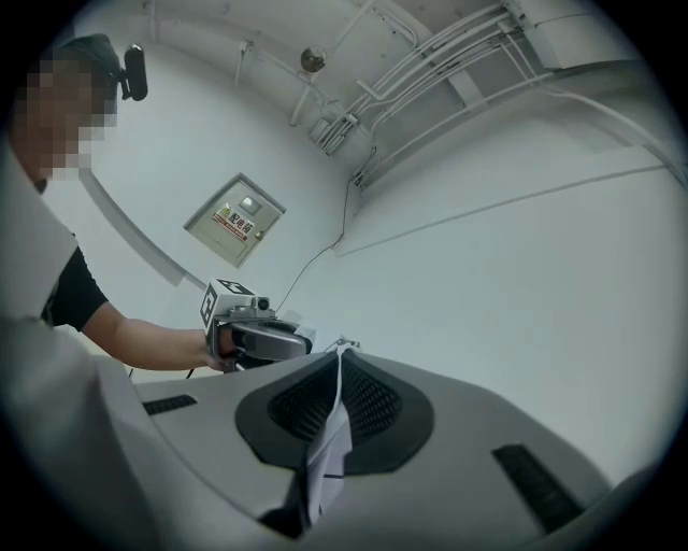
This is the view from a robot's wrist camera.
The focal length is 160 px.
Which has the larger distance to the camera, the spot at pixel x=459, y=347 or the spot at pixel x=314, y=186?

The spot at pixel x=314, y=186.

How far does the spot at pixel x=240, y=345 sit from the spot at pixel x=251, y=268?

95.9cm.

What's the distance to the spot at pixel x=296, y=180 from the camera position?

122.3cm.

Distance to the spot at pixel x=493, y=255 exceeds distance to the spot at pixel x=240, y=345 by how much?

16.4cm.

Determine the distance from the spot at pixel x=459, y=347 to the spot at pixel x=493, y=255.

25.2cm.

What's the range from the camera to the spot at pixel x=251, y=268?

98.4cm.

How far into the scene is the spot at pixel x=266, y=224, counting from the camera?

109.5cm.

